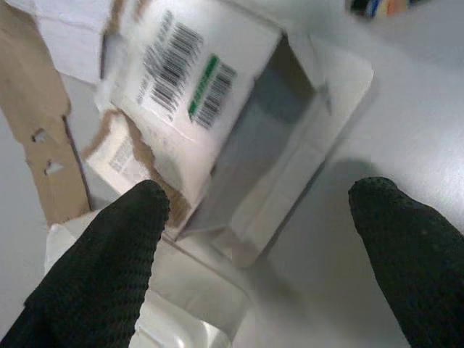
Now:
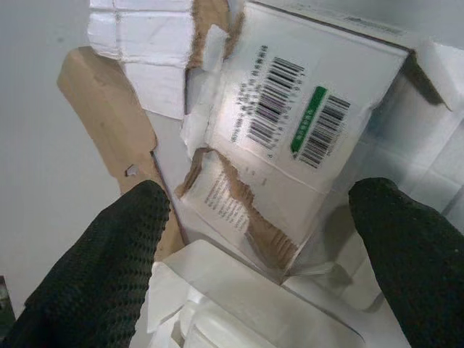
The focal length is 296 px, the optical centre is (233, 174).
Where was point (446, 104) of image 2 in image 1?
[313, 84]
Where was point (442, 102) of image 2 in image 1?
[310, 82]
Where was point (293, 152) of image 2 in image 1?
[189, 114]
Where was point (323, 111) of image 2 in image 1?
[215, 75]
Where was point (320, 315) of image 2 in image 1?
[210, 276]
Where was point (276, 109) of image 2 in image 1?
[177, 72]
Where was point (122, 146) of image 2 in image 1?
[30, 108]
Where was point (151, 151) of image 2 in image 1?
[63, 116]
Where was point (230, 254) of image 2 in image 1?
hidden
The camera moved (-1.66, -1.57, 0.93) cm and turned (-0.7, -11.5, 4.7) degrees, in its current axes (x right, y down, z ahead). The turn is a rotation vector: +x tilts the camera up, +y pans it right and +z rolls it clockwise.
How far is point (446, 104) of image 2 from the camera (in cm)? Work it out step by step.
In image 1: (313, 84)
Lens distortion: small
Corrected for the turn = (313, 84) rotated by (0.7, 11.5, -4.7) degrees = (373, 64)
Shift in x = 373 - 446 = -73 px
Pixels from centre = 373 - 233 = 140 px
Depth = (focal length * move right - pixels from centre * move ahead) / shift = (296 * (-1.66) - 140 * 0.93) / (-73) = (-491.36 - 130.2) / (-73) = -621.56 / (-73) = 8.5 cm
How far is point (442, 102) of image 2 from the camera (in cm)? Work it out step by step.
In image 1: (310, 82)
Lens distortion: small
Corrected for the turn = (310, 82) rotated by (0.7, 11.5, -4.7) degrees = (369, 62)
Shift in x = 369 - 442 = -73 px
Pixels from centre = 369 - 233 = 136 px
Depth = (focal length * move right - pixels from centre * move ahead) / shift = (296 * (-1.66) - 136 * 0.93) / (-73) = (-491.36 - 126.48) / (-73) = -617.84 / (-73) = 8.5 cm
